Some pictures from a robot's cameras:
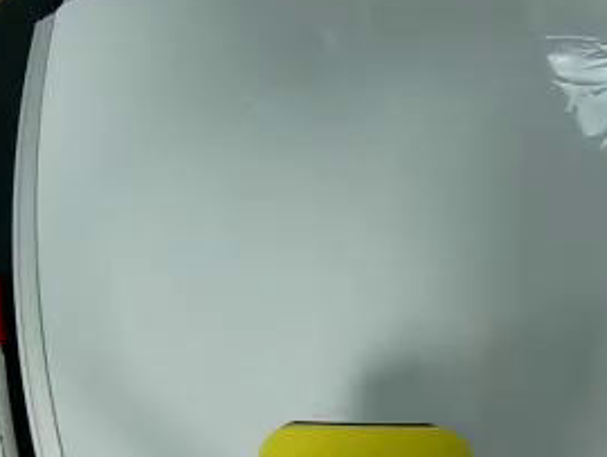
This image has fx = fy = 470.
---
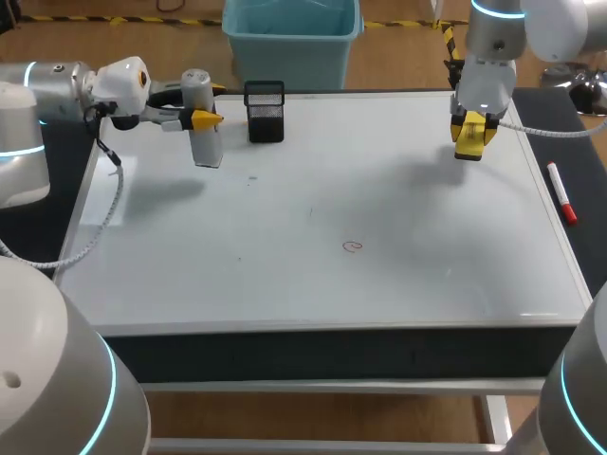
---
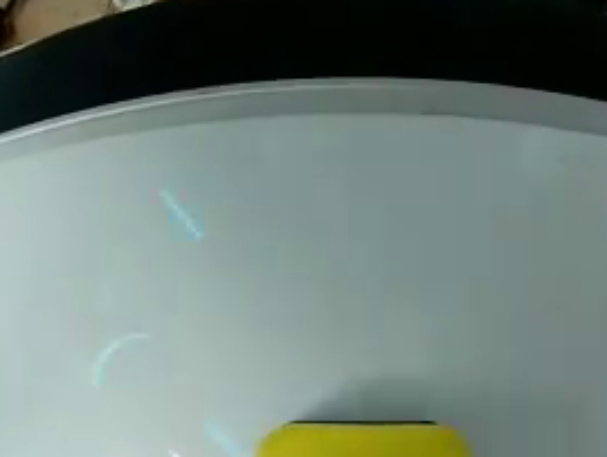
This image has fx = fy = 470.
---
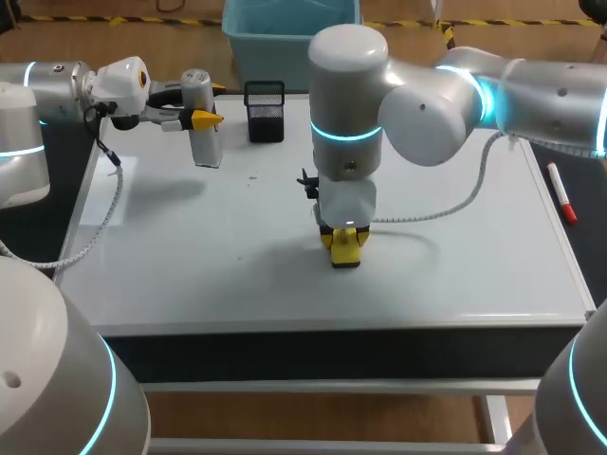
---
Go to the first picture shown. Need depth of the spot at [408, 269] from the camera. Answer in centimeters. about 18.3 cm
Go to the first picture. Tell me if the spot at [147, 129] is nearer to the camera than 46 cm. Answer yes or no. yes
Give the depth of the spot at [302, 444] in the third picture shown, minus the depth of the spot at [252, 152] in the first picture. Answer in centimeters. -12.3 cm
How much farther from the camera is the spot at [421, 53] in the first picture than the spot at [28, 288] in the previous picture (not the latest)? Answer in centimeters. 6.4 cm
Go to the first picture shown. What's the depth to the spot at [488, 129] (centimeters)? about 20.0 cm
